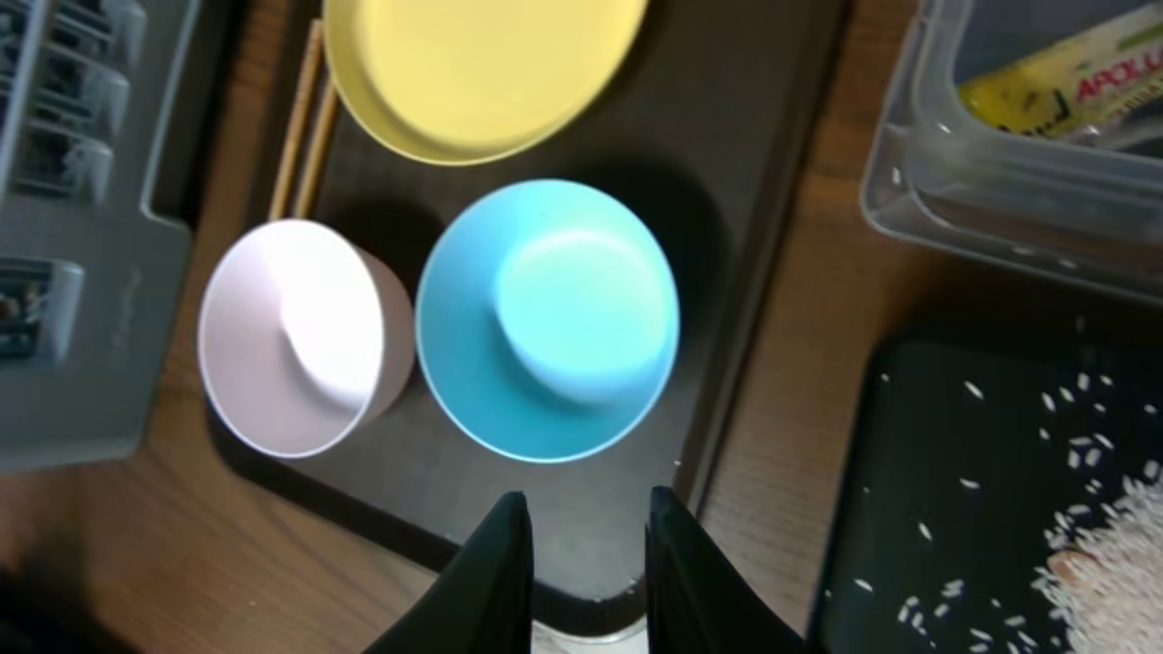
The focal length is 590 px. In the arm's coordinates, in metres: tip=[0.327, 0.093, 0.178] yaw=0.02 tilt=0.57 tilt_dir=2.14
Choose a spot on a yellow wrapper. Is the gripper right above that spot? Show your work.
Yellow wrapper: pixel (1073, 91)
Where the gripper would land: (705, 419)
Gap right in the image ~ 0.132 m
Gap up in the image ~ 0.123 m
Image right, in the arm's axes = (cos(yaw), sin(yaw)) = (cos(0.02), sin(0.02)) = (1.000, 0.020)
Image up, in the arm's axes = (-sin(yaw), cos(yaw)) = (-0.020, 1.000)
Move = gap right * image right + gap up * image up = 0.132 * (1.000, 0.020) + 0.123 * (-0.020, 1.000) = (0.130, 0.126) m
Target = tip + move = (0.327, 0.093) + (0.130, 0.126) = (0.457, 0.219) m
Distance to move = sqrt(0.130**2 + 0.126**2) = 0.181 m
Lined up (within 0.02 m)? 0.181 >= 0.02, so no
